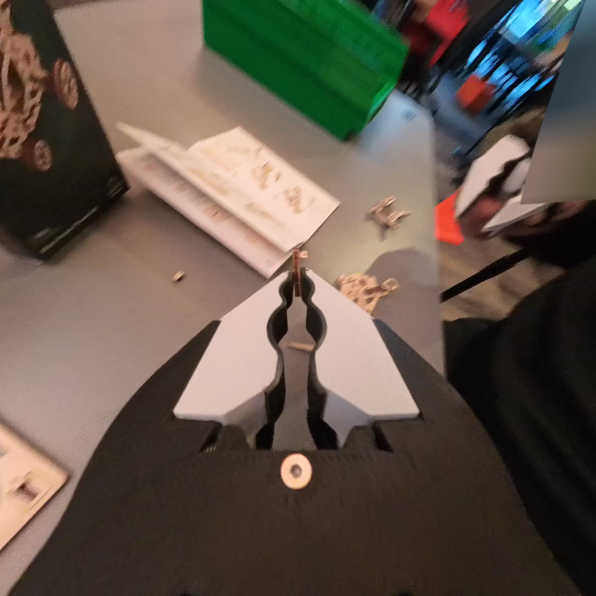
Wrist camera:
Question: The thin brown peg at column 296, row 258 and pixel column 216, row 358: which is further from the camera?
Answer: thin brown peg at column 296, row 258

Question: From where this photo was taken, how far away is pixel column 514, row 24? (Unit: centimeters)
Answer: 360.3

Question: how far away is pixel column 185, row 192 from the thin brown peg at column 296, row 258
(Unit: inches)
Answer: 5.2

